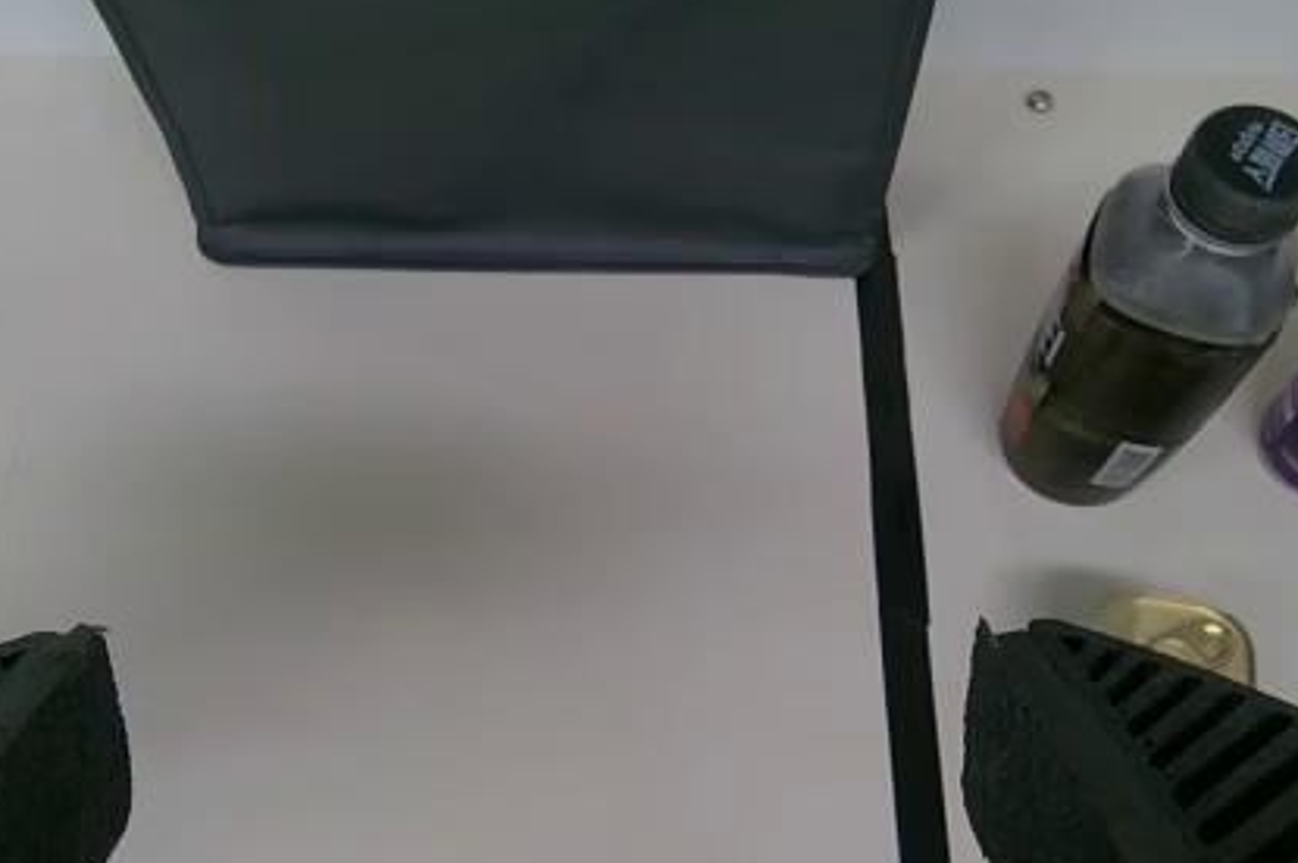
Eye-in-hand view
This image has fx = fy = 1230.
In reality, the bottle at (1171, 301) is 66 mm wide.
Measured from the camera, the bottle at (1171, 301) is 387 mm away.
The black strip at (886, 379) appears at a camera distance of 523 mm.
